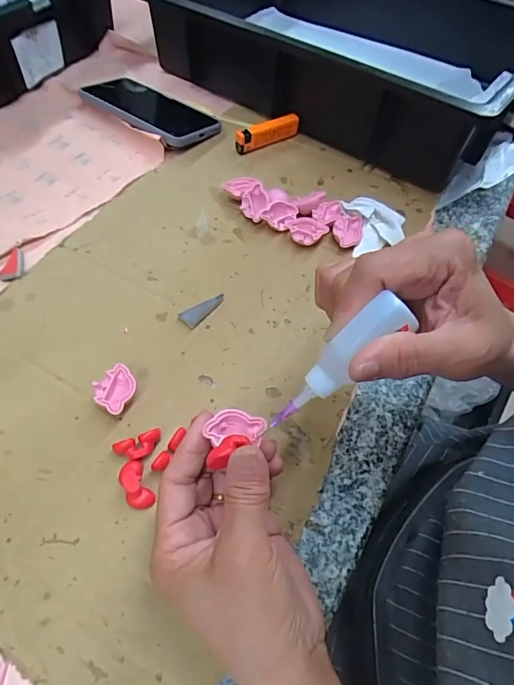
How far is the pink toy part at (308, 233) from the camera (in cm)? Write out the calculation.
Opposite edges: (288, 229), (329, 229)
Real span across the line of sight ≈ 3.8 cm
Apparent span = 329 - 288 = 41 px
Focal length ≈ 430 px
Distance from the camera = focal length * real span / apparent span = 430 * 3.8 / 41 = 39.9 cm
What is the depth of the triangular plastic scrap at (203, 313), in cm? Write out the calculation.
Opposite edges: (178, 319), (224, 297)
Real span across the line of sight ≈ 4.2 cm
Apparent span = sqrt((224 - 178)^2 + (319 - 297)^2) = 51 px
Distance from the camera = focal length * real span / apparent span = 430 * 4.2 / 51 = 35.4 cm
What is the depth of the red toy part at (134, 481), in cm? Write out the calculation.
Opposite edges: (127, 461), (145, 509)
Real span across the line of sight ≈ 3.2 cm
Apparent span = sqrt((145 - 127)^2 + (509 - 461)^2) = 51 px
Distance from the camera = focal length * real span / apparent span = 430 * 3.2 / 51 = 27.0 cm
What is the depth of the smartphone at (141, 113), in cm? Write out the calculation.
Opposite edges: (90, 85), (206, 139)
Real span across the line of sight ≈ 13.9 cm
Apparent span = sqrt((206 - 90)^2 + (139 - 85)^2) = 128 px
Distance from the camera = focal length * real span / apparent span = 430 * 13.9 / 128 = 46.7 cm
